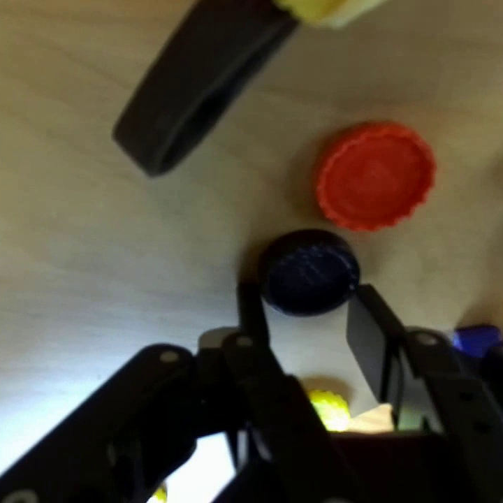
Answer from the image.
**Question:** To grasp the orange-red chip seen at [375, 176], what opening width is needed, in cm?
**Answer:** That'd be about 3.3 cm.

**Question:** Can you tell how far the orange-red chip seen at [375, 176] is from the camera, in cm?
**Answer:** It's about 13.9 cm away.

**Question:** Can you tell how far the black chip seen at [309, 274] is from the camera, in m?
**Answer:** Looks like 0.157 m.

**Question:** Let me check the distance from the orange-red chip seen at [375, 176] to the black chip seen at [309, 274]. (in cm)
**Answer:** About 3.6 cm, straight-line.

